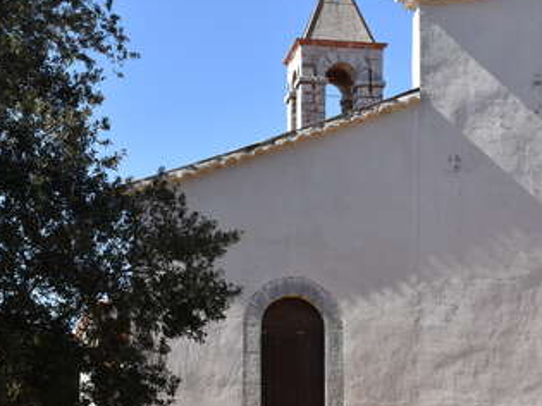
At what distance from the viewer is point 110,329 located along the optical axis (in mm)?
9836

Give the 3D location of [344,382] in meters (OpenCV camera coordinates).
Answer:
(0.98, 2.39, 16.04)

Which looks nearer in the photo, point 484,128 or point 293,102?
point 484,128

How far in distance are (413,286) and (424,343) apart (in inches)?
31.1

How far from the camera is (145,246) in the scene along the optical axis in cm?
970

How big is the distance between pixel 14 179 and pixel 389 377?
27.6 feet

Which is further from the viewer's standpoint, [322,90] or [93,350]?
[322,90]

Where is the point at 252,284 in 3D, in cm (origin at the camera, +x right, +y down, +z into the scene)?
(-25, 108, 1599)

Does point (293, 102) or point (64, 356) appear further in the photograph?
point (293, 102)

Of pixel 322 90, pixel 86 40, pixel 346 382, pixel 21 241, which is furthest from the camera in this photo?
pixel 322 90

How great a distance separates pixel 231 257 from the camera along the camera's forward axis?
52.5 feet

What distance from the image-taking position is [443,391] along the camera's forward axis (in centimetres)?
1628

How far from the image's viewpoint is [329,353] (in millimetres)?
16047

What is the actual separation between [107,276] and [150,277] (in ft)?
1.84

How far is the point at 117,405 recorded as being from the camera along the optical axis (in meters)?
9.89

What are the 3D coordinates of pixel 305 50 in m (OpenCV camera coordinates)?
(0.67, -2.97, 23.72)

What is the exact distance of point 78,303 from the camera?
9319 millimetres

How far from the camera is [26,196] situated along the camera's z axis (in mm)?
9038

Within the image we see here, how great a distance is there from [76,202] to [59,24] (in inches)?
73.1

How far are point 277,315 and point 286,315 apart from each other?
12 centimetres

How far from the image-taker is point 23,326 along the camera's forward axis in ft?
30.0

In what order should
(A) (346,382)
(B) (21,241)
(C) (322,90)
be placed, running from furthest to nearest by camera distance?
1. (C) (322,90)
2. (A) (346,382)
3. (B) (21,241)

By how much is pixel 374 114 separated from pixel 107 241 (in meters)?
8.08
